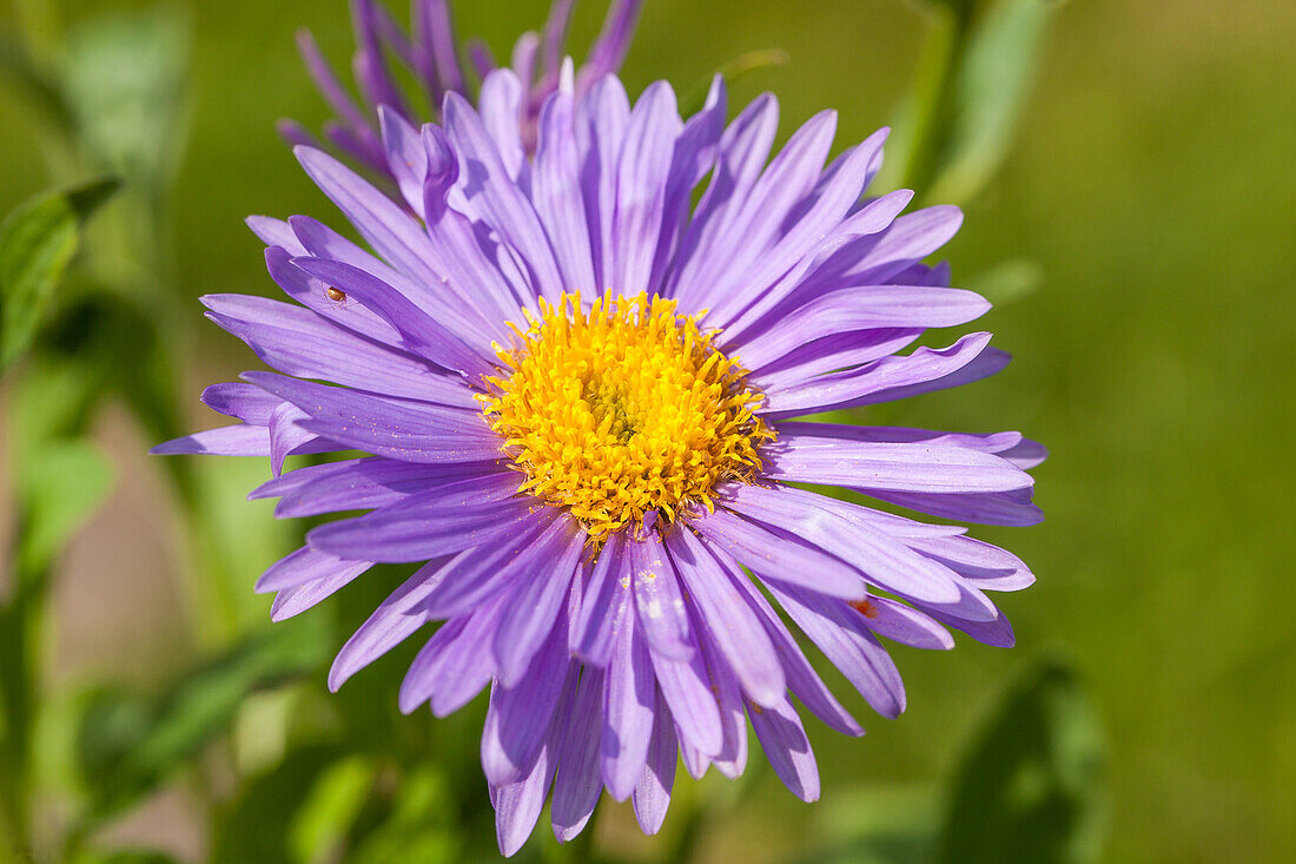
Question: Need depth of the green leaf at pixel (184,712) from the camera.
Answer: I'd estimate 10.1 centimetres.

